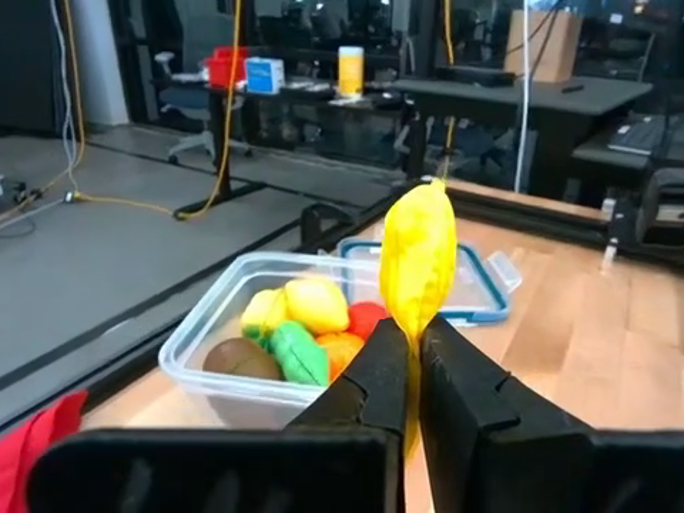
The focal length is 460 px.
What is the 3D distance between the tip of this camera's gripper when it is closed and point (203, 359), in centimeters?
24.8

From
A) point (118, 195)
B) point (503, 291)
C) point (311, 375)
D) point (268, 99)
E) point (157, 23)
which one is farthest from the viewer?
point (157, 23)

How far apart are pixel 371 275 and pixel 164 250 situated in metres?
2.229

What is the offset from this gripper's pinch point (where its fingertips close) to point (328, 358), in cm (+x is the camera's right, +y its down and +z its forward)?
(-2.5, 5.2, 21.9)

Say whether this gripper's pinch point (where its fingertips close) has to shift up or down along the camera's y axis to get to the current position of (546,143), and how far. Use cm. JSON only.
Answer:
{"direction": "up", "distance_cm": 24.6}

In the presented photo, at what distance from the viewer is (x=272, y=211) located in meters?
2.961

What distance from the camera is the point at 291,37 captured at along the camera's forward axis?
3622mm

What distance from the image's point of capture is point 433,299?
0.098 m

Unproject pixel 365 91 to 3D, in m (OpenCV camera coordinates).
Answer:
(0.112, -0.760, 2.134)

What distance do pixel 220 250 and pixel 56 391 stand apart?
7.127 feet

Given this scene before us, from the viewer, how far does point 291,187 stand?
336.6cm

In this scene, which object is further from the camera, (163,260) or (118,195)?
(118,195)

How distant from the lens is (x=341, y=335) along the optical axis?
35.6cm

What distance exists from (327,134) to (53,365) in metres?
2.781

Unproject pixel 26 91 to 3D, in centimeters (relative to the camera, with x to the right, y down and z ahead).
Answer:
(-223.9, -117.0, 339.0)

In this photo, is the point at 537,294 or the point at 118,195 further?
the point at 118,195

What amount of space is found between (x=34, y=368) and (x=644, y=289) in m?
1.826

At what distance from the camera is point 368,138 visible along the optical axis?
146.56 inches

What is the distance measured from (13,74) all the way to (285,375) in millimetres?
3992

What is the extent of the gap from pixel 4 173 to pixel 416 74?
3437 mm

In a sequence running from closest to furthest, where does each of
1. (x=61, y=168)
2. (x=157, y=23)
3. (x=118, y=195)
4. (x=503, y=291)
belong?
(x=503, y=291) < (x=118, y=195) < (x=61, y=168) < (x=157, y=23)

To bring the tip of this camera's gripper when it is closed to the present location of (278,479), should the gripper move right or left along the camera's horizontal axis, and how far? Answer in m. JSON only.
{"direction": "left", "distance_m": 0.021}

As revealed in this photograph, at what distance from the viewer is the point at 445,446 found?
7.2 cm

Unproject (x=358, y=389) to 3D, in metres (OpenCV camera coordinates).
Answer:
(0.003, 0.020, 0.070)

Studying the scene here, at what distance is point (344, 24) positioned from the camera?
135.56 inches

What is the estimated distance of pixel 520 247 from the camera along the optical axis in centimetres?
60.3

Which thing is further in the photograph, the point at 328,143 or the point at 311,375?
the point at 328,143
